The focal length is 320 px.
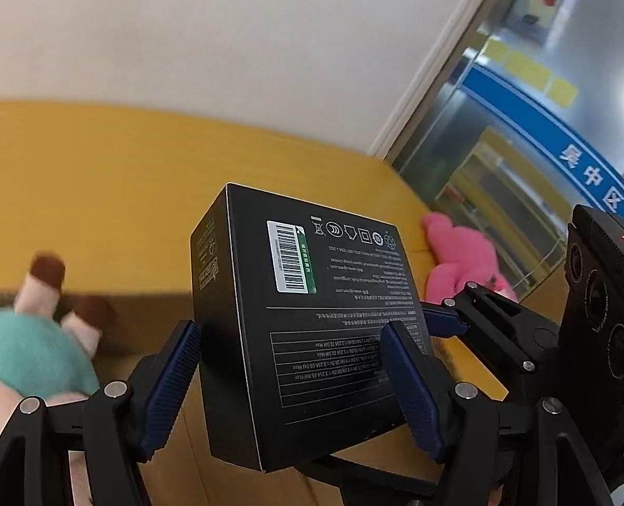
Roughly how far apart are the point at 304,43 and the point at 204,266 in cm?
65.9

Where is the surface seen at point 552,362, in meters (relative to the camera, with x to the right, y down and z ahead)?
(0.128, 0.059, 0.127)

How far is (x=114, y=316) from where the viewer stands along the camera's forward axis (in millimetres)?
198

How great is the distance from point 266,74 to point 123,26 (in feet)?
1.07

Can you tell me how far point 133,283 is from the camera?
0.28 metres

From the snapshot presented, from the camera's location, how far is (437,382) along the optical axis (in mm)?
82

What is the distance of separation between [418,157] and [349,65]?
417 mm

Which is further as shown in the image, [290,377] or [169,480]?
[169,480]

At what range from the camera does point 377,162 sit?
3.068 ft

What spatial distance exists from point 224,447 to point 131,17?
24.97 inches

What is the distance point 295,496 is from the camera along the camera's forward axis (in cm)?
21.1

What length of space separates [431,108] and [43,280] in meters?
1.00

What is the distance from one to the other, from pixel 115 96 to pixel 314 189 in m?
0.45

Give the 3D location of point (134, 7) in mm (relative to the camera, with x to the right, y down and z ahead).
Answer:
(-305, -433, 371)

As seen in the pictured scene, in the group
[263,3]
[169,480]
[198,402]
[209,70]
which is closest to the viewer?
[169,480]

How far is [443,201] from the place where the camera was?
911mm

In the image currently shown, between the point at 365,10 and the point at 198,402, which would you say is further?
the point at 365,10

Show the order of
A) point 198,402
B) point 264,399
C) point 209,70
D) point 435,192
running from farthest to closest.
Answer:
point 435,192 → point 209,70 → point 198,402 → point 264,399

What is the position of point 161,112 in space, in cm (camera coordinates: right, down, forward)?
(-30.0, -28.3, 54.9)

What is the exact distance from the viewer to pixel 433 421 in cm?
7.0

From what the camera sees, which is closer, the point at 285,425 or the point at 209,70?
the point at 285,425

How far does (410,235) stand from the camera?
2.205ft

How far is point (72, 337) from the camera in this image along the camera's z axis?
15.0 centimetres
